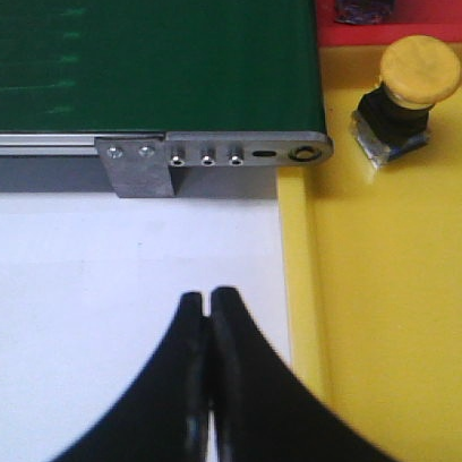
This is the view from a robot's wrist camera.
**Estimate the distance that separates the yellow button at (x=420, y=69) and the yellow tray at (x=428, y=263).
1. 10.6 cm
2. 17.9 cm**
1. 10.6 cm

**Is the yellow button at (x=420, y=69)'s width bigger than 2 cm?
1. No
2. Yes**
2. Yes

